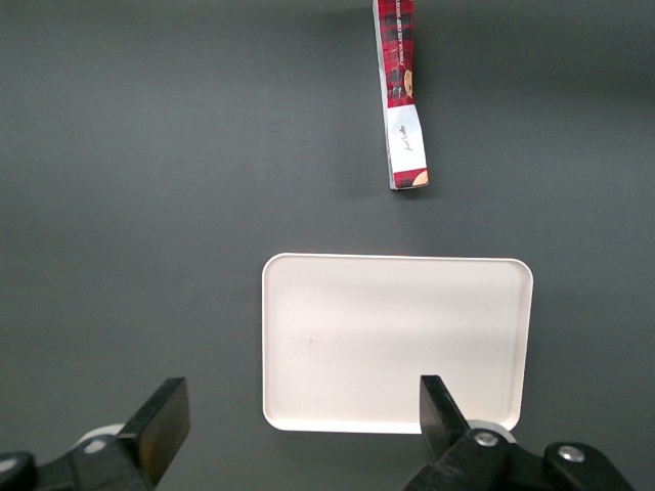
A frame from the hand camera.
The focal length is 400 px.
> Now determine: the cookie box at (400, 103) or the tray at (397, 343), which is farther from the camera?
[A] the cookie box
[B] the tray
B
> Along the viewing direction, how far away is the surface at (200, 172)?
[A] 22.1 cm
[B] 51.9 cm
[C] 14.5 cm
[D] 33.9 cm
B
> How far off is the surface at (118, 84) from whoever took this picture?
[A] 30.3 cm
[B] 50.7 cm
B
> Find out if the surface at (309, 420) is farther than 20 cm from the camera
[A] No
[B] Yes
B
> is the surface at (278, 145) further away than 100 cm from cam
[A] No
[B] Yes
A
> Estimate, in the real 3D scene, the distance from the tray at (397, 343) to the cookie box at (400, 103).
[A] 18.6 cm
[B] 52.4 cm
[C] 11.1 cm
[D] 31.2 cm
D
